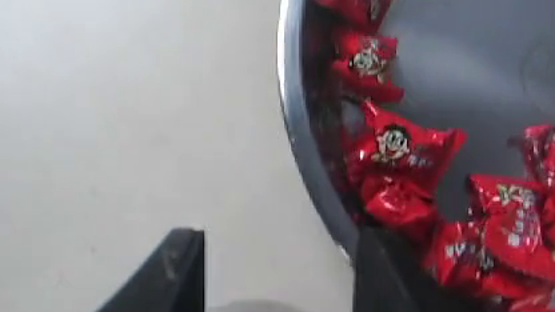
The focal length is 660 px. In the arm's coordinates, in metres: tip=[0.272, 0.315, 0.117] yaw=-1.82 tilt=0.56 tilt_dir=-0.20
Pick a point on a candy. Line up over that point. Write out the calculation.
Candy: at (360, 67)
Where the gripper would land: (287, 256)
Offset right in the image ≈ 0.026 m
Offset up in the image ≈ 0.069 m
Image right, in the arm's axes = (cos(yaw), sin(yaw)) = (cos(-1.82), sin(-1.82)) = (-0.247, -0.969)
Image up, in the arm's axes = (-sin(yaw), cos(yaw)) = (0.969, -0.247)
Move = offset right × image right + offset up × image up = 0.026 × (-0.247, -0.969) + 0.069 × (0.969, -0.247) = (0.060, -0.042) m
Target = tip + move = (0.272, 0.315) + (0.060, -0.042) = (0.332, 0.273) m
Distance to move = √(0.060² + (-0.042)²) = 0.073 m
Lined up already (within 0.02 m)? 0.073 ≥ 0.02, so no
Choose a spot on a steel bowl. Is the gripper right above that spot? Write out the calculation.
Steel bowl: at (496, 60)
Where the gripper would land: (287, 256)
Offset right in the image ≈ 0.084 m
Offset up in the image ≈ 0.079 m
Image right, in the arm's axes = (cos(yaw), sin(yaw)) = (cos(-1.82), sin(-1.82)) = (-0.247, -0.969)
Image up, in the arm's axes = (-sin(yaw), cos(yaw)) = (0.969, -0.247)
Move = offset right × image right + offset up × image up = 0.084 × (-0.247, -0.969) + 0.079 × (0.969, -0.247) = (0.056, -0.101) m
Target = tip + move = (0.272, 0.315) + (0.056, -0.101) = (0.328, 0.214) m
Distance to move = √(0.056² + (-0.101)²) = 0.115 m
Lined up (within 0.02 m)? 0.115 ≥ 0.02, so no
